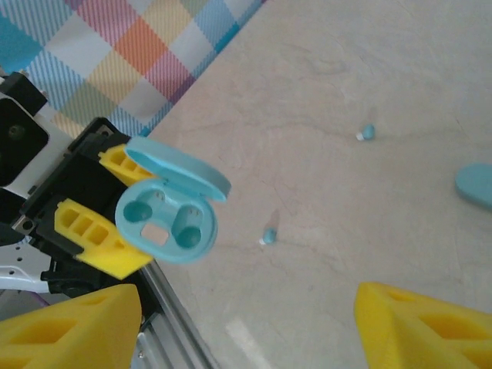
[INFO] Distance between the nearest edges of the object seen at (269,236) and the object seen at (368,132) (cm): 18.1 cm
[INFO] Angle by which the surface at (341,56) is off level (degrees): 0°
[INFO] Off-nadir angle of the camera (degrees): 39°
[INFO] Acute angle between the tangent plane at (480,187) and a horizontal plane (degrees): 2°
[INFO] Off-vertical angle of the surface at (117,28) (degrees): 0°
